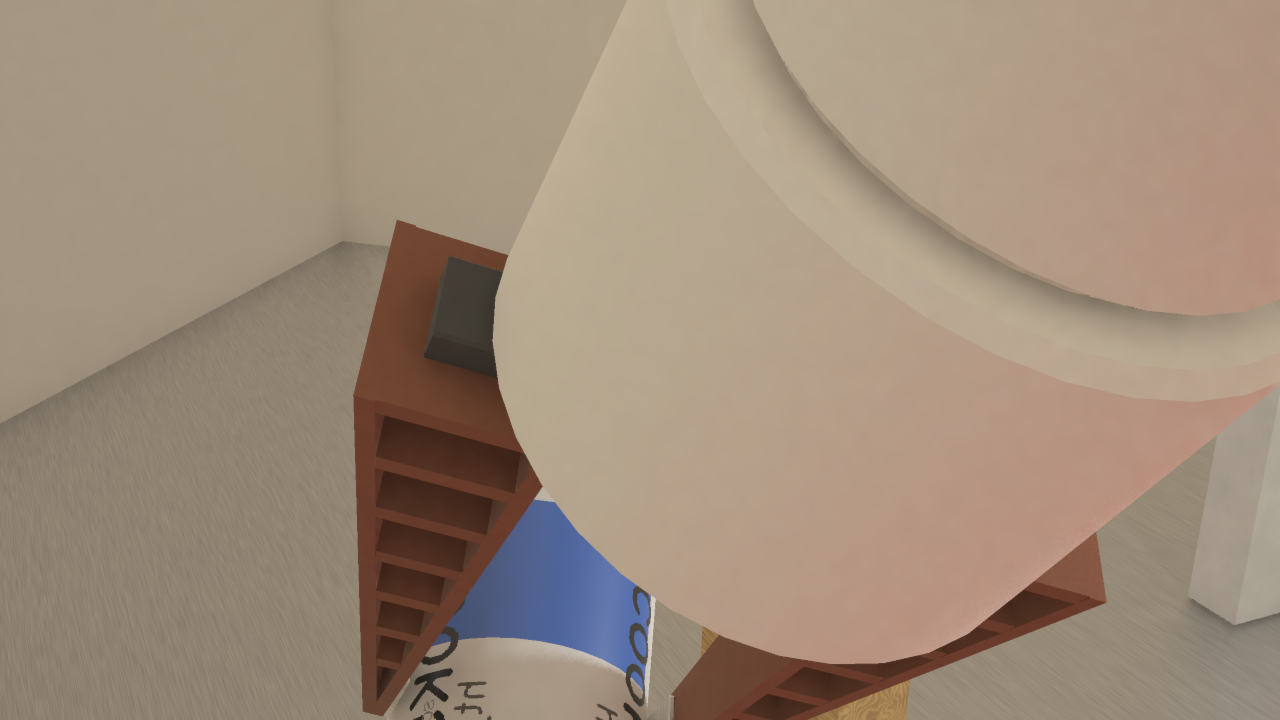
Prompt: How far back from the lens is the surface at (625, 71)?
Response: 147 mm or so.

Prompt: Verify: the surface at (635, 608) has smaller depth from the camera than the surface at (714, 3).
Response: no

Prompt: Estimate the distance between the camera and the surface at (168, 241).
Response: Approximately 3394 mm.

